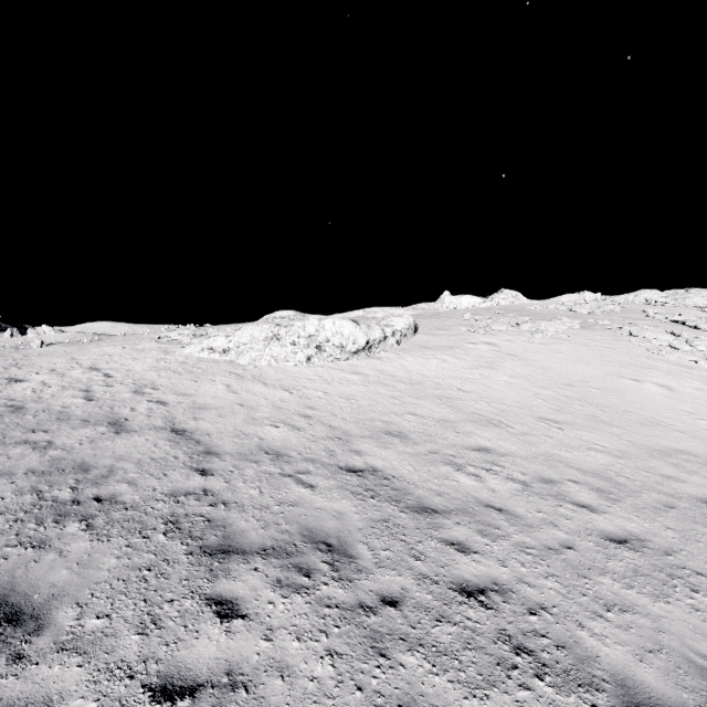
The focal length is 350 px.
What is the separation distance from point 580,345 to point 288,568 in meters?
24.4

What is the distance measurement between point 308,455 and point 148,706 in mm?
6410

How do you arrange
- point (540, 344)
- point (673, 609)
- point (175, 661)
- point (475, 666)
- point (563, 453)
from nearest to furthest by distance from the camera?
point (175, 661), point (475, 666), point (673, 609), point (563, 453), point (540, 344)

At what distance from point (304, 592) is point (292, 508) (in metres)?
2.21

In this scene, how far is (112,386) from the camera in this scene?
15.7 meters

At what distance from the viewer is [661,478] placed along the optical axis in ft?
33.5

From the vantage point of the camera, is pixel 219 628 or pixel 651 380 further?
pixel 651 380

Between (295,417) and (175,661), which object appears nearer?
(175,661)

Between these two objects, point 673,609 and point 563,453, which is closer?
point 673,609

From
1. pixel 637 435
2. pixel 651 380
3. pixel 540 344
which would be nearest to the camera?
pixel 637 435

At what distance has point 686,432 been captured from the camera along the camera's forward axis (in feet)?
44.3

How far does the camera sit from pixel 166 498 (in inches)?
282

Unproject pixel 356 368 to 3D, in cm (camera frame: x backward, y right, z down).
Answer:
(-1953, 15, 82)

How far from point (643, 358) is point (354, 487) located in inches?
868

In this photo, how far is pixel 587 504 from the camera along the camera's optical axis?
8.59m

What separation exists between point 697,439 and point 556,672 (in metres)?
13.4

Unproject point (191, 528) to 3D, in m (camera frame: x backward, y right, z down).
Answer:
(-6.30, -2.89, 3.12)

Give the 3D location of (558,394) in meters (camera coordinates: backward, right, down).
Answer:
(-16.44, 9.53, 1.93)

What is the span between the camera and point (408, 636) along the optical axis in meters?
4.59

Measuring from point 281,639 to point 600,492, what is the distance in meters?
8.76

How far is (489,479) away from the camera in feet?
30.6

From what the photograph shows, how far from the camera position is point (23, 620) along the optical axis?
4.23 m

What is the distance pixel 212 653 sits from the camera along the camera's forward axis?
4086mm
